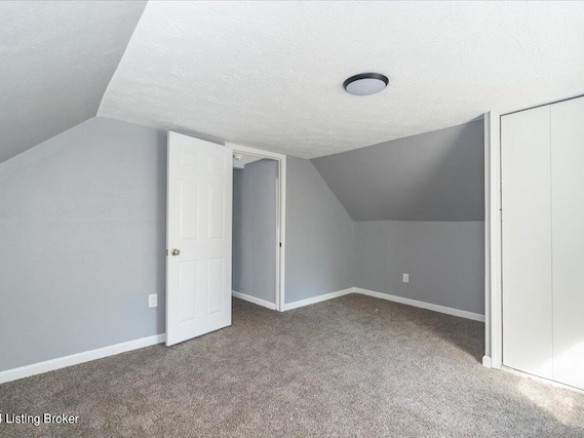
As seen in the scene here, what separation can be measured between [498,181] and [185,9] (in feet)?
8.14

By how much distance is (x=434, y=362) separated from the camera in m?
2.52

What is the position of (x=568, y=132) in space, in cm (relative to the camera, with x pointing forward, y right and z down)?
(212, 196, -61)

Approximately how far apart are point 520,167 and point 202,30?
2.43 metres

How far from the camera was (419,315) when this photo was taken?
378 cm

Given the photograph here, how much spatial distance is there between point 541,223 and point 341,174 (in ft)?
7.86

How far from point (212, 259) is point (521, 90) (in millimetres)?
2987

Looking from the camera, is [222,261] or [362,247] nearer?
[222,261]

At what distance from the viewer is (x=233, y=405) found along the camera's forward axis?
75.1 inches

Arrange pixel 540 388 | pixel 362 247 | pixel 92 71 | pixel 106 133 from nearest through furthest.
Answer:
pixel 92 71
pixel 540 388
pixel 106 133
pixel 362 247

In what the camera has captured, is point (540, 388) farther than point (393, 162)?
No

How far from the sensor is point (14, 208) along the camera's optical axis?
2.22 meters

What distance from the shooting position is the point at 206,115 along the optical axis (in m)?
2.55

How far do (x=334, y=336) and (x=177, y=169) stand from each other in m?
2.28

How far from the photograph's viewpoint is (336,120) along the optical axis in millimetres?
2652

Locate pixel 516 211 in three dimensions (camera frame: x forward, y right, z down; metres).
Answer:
(2.34, 1.76, -0.06)

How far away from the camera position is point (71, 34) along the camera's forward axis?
121 centimetres

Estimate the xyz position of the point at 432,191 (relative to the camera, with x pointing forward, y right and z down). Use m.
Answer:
(3.65, 1.72, -0.34)

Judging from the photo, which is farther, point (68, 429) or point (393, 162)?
point (393, 162)

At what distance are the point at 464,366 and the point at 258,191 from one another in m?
3.12

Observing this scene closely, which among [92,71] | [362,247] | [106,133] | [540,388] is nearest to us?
[92,71]

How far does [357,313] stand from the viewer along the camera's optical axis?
3.84 m

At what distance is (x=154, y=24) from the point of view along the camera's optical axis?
4.38 feet
